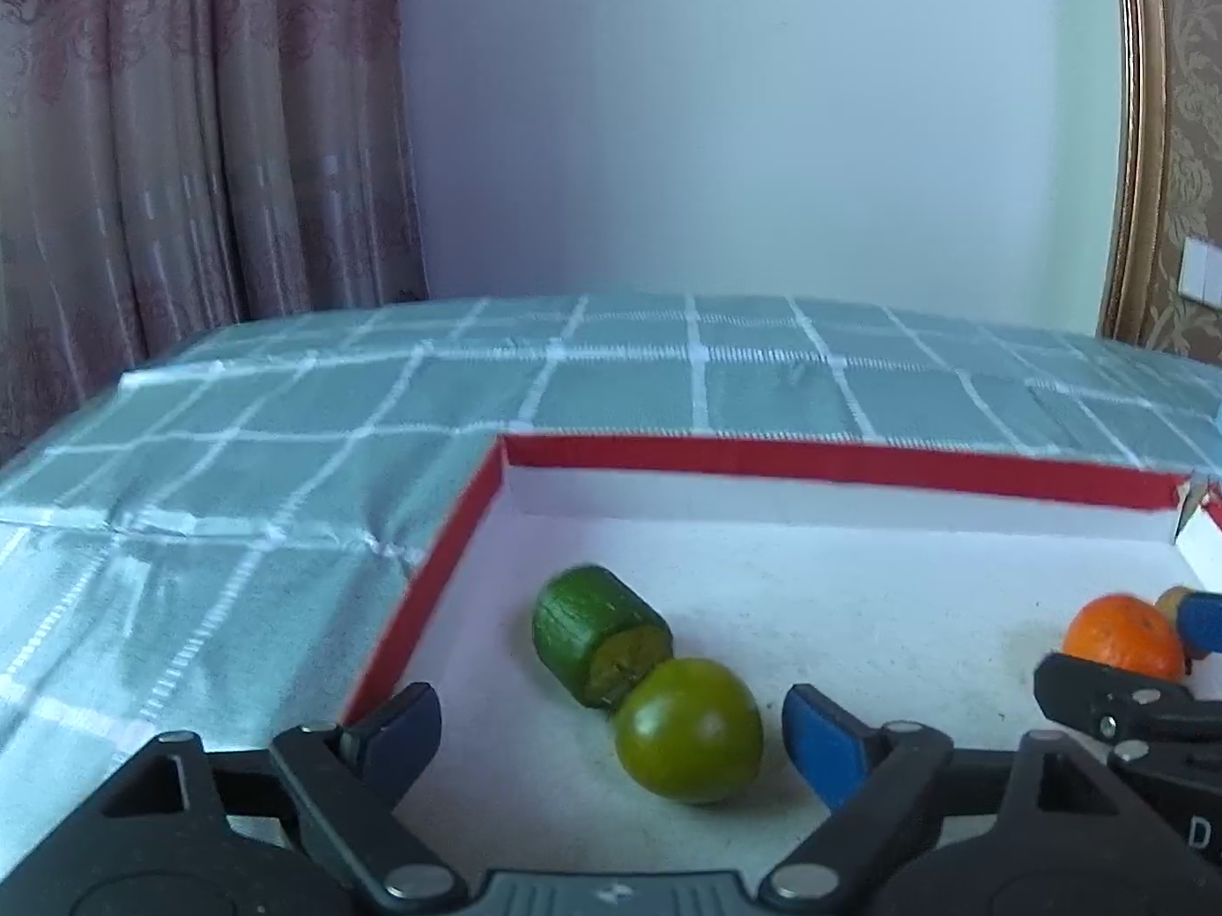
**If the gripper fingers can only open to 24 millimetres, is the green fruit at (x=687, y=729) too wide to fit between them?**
yes

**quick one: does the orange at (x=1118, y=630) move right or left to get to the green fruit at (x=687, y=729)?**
left

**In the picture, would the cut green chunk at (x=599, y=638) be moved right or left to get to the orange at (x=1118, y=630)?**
right

